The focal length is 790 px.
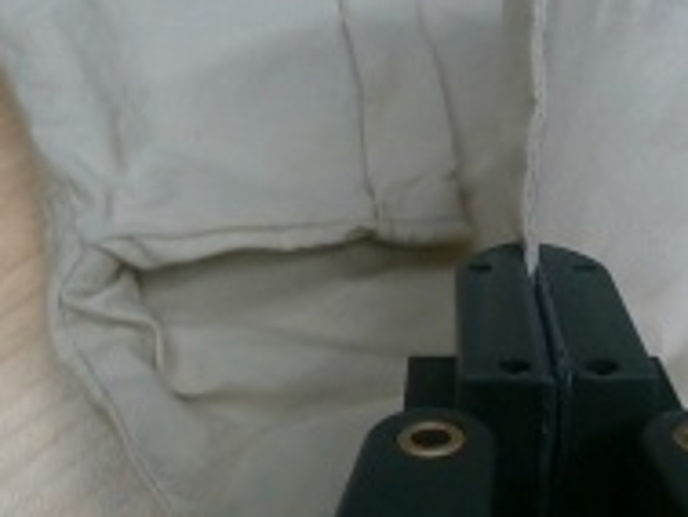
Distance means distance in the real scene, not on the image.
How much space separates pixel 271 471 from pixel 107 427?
0.098ft

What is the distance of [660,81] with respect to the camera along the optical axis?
0.588 feet

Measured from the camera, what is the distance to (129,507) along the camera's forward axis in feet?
0.451

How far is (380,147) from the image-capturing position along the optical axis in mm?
175

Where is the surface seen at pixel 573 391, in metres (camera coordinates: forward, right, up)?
(0.077, 0.023, -0.013)

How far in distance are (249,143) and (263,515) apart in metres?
0.078

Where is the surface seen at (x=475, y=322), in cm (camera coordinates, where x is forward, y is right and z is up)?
(9.1, 1.5, -0.7)

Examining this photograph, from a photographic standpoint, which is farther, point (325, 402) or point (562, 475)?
point (325, 402)

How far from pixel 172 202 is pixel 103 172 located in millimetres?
14

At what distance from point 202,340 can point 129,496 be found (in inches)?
1.21

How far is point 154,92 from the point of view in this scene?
0.573 ft

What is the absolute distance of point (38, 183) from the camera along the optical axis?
17.2 centimetres

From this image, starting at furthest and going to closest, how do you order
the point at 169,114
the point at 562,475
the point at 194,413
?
the point at 169,114
the point at 194,413
the point at 562,475

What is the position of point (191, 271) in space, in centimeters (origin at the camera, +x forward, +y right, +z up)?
(15.5, -2.8, -0.3)

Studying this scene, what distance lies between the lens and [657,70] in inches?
7.12

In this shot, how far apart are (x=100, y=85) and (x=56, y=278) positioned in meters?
0.046

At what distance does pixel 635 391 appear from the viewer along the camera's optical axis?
77mm

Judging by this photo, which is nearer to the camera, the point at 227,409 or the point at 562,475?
the point at 562,475

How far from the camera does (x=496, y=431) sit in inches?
3.10

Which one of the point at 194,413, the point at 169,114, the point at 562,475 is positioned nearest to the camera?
the point at 562,475

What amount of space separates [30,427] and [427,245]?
0.266 feet

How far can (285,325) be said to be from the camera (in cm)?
15.5

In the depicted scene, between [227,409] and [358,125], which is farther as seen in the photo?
[358,125]
